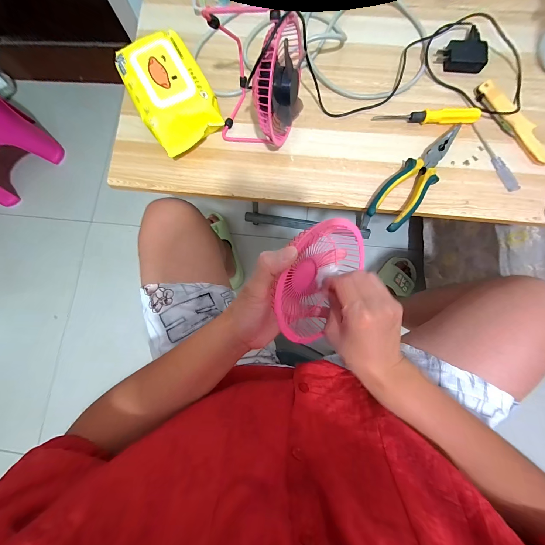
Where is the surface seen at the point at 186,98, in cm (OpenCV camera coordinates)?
(-11.8, -23.9, 33.8)

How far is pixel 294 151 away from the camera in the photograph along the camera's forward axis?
381 millimetres

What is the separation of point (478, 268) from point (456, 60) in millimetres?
386

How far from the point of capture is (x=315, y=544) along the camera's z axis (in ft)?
0.56

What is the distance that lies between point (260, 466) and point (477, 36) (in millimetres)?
662

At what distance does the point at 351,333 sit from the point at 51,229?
168.5 centimetres

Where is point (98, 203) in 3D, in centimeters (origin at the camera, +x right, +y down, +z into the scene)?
(-69.9, -27.7, 98.7)

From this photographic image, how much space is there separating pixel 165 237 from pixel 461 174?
1.473 ft

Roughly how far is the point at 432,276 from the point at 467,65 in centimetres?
46.2

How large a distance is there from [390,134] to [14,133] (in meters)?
1.15

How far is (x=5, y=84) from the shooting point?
98.2 centimetres

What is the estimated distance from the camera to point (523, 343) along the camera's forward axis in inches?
12.93

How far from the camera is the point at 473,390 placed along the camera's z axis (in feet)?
1.08

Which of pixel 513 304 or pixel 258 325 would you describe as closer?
pixel 258 325

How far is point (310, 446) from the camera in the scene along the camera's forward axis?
0.24m

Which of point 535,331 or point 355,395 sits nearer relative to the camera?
point 355,395

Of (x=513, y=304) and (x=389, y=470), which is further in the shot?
(x=513, y=304)

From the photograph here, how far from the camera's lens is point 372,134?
380 millimetres

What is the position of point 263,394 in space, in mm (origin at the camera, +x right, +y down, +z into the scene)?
(-10, 134, 269)

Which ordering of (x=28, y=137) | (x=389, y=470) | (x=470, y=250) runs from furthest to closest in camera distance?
1. (x=28, y=137)
2. (x=470, y=250)
3. (x=389, y=470)

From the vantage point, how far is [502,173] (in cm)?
36.0

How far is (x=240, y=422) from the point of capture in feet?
0.77

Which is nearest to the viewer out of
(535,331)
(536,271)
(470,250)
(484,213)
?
(535,331)
